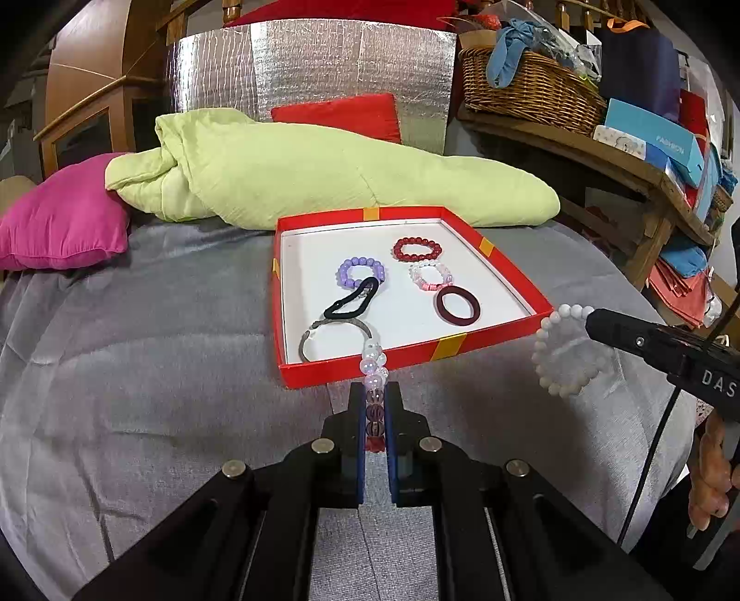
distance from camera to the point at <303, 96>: 28.2 in
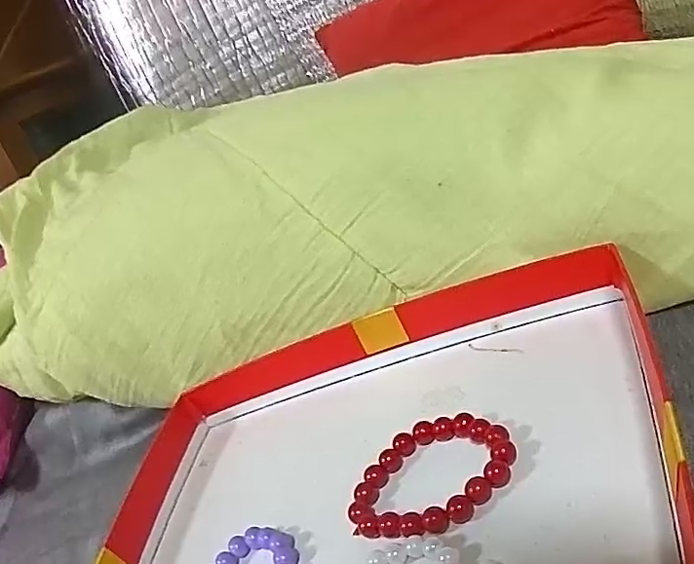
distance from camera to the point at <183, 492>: 12.7 in
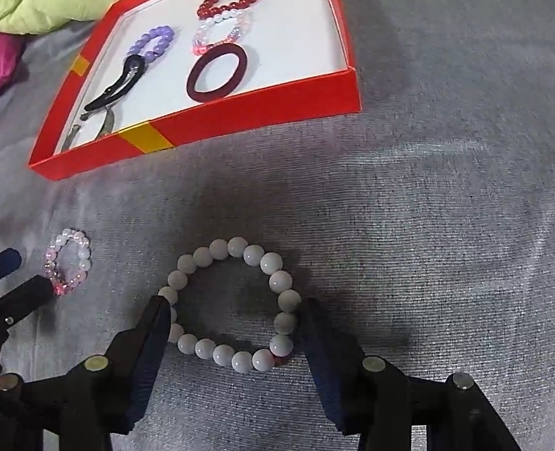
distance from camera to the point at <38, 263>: 7.5 in
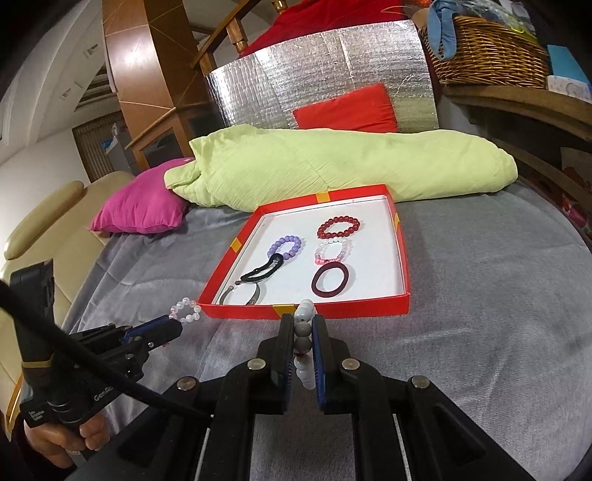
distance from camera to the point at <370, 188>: 15.6 in
